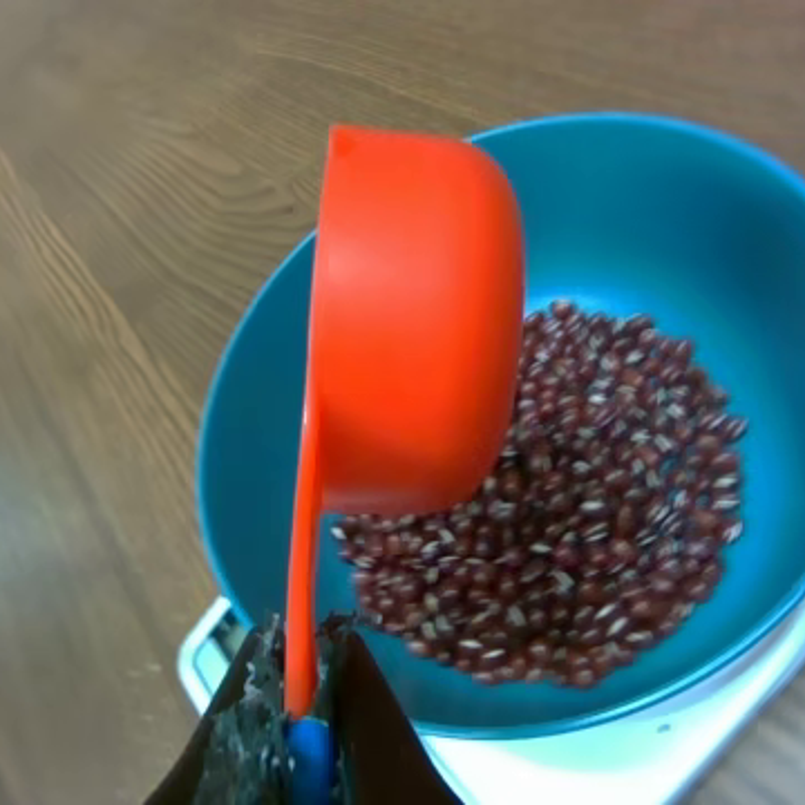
In the left-right direction, the bowl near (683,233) is displaced from the claw by 0.101 m to the right.
Relative to where the gripper currently aims, the orange scoop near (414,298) lies 0.013 m to the right and 0.042 m up.
Along the gripper's pointing direction, the bowl lies ahead of the fingertips by 0.135 m.
